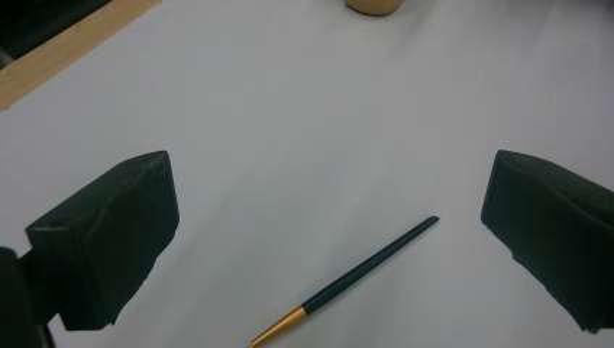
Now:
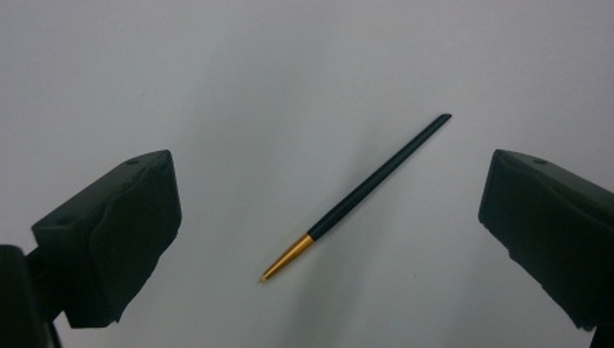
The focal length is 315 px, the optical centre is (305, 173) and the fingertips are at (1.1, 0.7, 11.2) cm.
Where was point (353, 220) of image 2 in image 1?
[345, 301]
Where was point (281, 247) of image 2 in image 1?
[273, 317]
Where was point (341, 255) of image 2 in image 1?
[334, 331]
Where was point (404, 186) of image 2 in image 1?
[397, 275]
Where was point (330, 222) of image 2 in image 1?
[324, 298]
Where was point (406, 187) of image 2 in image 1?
[397, 277]
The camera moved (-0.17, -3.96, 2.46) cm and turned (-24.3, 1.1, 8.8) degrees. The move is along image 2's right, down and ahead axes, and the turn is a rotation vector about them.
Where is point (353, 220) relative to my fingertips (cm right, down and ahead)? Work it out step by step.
Same point in image 1: (345, 301)
Lens distortion: small
With the camera's turn undone = (345, 301) rotated by (24.3, -1.1, -8.8) degrees = (344, 155)
Disparity in y = 155 − 220 = -65 px
Pixels from centre = 155 − 173 = -18 px
Depth = (focal length × move down − pixels from centre × move ahead) / disparity = (315 × (-3.96) − (-18) × 2.46) / (-65) = (-1247.4 − (-44.28)) / (-65) = -1203.12 / (-65) = 18.5 cm
Right of the camera = (x − centre x) × depth / focal length = (353 − 305) × 18.5 / 315 = 2.8 cm
Down from the camera = (y − centre y) × depth / focal length = (220 − 173) × 18.5 / 315 = 2.8 cm
Offset = (right, down, depth) − fingertips = (2.8, 2.8, 18.5) − (1.1, 0.7, 11.2) = (1.7, 2.1, 7.3) cm
Between the fingers? no
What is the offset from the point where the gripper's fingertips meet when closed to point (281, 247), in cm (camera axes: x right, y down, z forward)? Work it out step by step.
Same point in image 1: (273, 317)
Lens distortion: small
With the camera's turn undone = (273, 317) rotated by (24.3, -1.1, -8.8) degrees = (281, 178)
Disparity in y = 178 − 247 = -69 px
Pixels from centre = 178 − 173 = 5 px
Depth = (focal length × move down − pixels from centre × move ahead) / disparity = (315 × (-3.96) − 5 × 2.46) / (-69) = (-1247.4 − 12.3) / (-69) = -1259.7 / (-69) = 18.3 cm
Right of the camera = (x − centre x) × depth / focal length = (281 − 305) × 18.3 / 315 = -1.4 cm
Down from the camera = (y − centre y) × depth / focal length = (247 − 173) × 18.3 / 315 = 4.3 cm
Offset = (right, down, depth) − fingertips = (-1.4, 4.3, 18.3) − (1.1, 0.7, 11.2) = (-2.5, 3.6, 7.1) cm
Between the fingers? no
